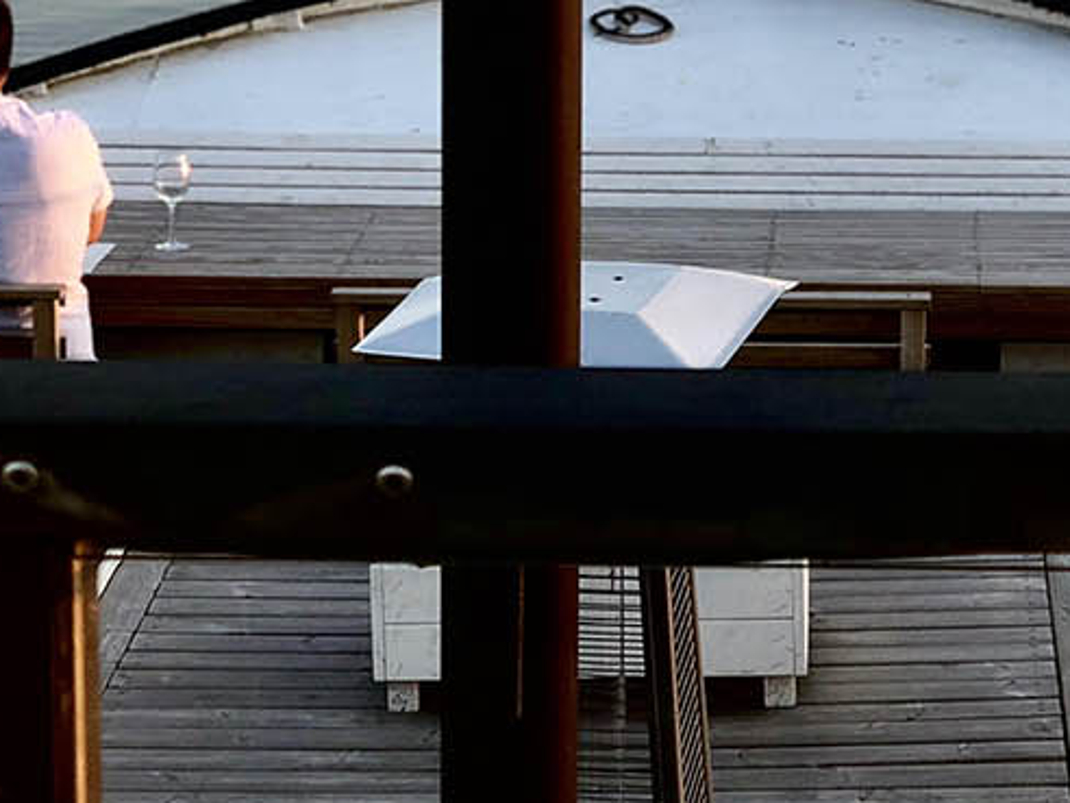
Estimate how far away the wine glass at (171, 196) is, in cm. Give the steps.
Edges: (173, 154), (173, 255)
True size ≈ 22.7 cm
Size in pixels = 255 - 154 = 101 px
Focal length ≈ 3430 px
Distance = focal length * true size / size in pixels = 3430 * 22.7 / 101 = 770.9 cm
